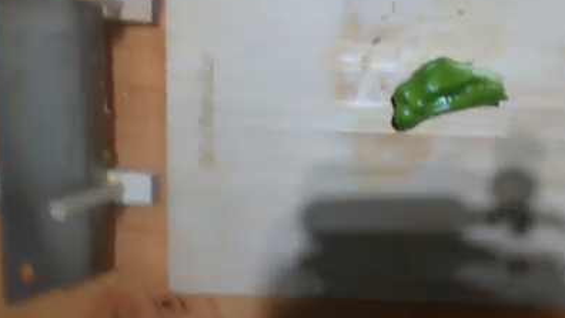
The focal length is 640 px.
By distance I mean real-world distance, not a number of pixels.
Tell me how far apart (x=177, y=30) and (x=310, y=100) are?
94mm

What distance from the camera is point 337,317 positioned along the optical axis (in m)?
0.441

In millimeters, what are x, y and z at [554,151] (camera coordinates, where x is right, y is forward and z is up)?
(174, 406, 5)

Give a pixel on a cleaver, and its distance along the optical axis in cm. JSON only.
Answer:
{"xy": [49, 147], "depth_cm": 38.2}

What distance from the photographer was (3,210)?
35.8cm

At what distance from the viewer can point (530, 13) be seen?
1.308 feet

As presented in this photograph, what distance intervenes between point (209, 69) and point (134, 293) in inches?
6.50

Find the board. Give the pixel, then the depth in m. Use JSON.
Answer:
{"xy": [286, 190], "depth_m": 0.424}

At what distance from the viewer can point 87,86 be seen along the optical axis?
40.9cm

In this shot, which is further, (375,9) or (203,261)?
(203,261)

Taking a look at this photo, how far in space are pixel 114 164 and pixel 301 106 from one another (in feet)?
0.440

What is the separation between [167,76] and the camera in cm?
42.2

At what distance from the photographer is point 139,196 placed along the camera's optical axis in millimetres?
429

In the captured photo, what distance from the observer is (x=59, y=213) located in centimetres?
33.6

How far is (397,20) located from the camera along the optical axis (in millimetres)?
406

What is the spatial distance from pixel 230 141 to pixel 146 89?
69 millimetres

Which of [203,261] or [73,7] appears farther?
[203,261]

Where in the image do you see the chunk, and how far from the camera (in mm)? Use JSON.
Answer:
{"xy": [444, 87], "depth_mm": 387}

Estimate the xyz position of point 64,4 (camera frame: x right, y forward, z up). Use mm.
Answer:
(-125, 389, 89)
